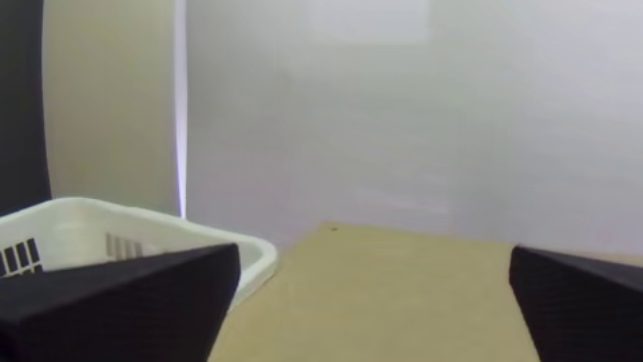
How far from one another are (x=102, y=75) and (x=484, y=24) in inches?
31.20

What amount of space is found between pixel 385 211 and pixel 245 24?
0.39m

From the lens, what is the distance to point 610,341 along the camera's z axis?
2.52 inches

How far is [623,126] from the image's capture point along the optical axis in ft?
1.76

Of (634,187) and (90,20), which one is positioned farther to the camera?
(90,20)

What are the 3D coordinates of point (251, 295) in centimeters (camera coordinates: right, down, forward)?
(-5.8, 9.4, 36.7)

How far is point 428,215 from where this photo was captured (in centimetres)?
69.0

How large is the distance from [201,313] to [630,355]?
0.08 metres

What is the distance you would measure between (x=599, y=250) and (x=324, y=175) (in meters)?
0.45

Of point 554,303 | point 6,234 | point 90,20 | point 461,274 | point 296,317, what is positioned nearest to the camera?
point 554,303

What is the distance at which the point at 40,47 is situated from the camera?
1043mm

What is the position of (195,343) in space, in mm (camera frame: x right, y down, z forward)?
(-26, 34, 88)

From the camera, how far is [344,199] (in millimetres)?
741

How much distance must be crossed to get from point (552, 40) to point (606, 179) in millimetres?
214

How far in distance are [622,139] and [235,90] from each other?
0.62 meters

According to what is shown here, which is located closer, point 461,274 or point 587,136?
point 461,274

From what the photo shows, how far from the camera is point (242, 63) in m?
0.76

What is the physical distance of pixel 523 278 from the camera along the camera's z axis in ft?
0.32

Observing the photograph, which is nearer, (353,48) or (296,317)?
(296,317)

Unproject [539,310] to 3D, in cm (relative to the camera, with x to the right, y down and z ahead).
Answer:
(4.7, 3.0, 9.1)

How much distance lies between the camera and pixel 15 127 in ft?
3.38

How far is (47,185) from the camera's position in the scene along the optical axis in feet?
3.80

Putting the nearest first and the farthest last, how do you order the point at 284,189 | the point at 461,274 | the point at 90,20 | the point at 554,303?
1. the point at 554,303
2. the point at 461,274
3. the point at 284,189
4. the point at 90,20
